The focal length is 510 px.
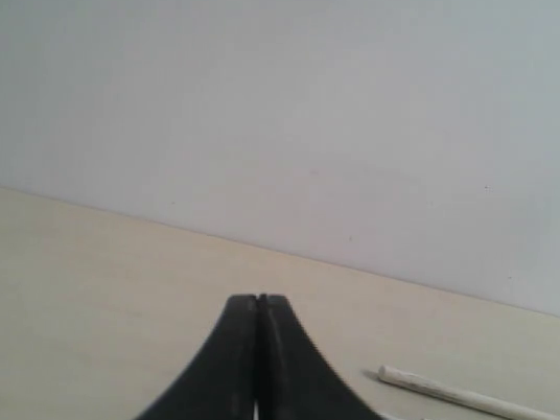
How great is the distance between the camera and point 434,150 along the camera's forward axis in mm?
671

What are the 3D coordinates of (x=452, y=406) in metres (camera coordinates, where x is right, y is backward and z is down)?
(0.165, -0.511, 0.188)

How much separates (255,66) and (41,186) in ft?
1.032

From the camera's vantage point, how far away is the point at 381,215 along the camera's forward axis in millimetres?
704

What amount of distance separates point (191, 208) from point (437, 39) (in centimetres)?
36.9

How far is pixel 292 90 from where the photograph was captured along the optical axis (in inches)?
24.64

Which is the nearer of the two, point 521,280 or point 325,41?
point 325,41

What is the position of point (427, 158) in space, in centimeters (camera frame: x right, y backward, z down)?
(19.1, -67.4, -6.7)

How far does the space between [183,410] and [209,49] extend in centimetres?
57.4

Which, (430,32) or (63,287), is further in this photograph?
(430,32)

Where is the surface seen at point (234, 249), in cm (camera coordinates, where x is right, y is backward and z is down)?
(-6.0, -67.7, 5.2)

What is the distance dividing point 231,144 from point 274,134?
5.6 cm

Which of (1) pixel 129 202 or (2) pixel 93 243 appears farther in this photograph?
(1) pixel 129 202

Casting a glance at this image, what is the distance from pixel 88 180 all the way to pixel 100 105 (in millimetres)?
101

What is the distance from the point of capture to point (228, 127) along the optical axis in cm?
63.9

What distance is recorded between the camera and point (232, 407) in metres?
0.073

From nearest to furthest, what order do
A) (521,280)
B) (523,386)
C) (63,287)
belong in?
(63,287) < (523,386) < (521,280)

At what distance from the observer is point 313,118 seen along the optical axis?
642mm

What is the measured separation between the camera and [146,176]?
65.7 cm

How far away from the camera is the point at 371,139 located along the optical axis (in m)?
0.658

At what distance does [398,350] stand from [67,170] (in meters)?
0.454

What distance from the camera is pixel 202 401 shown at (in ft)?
0.244

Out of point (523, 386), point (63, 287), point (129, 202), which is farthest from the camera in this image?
point (129, 202)
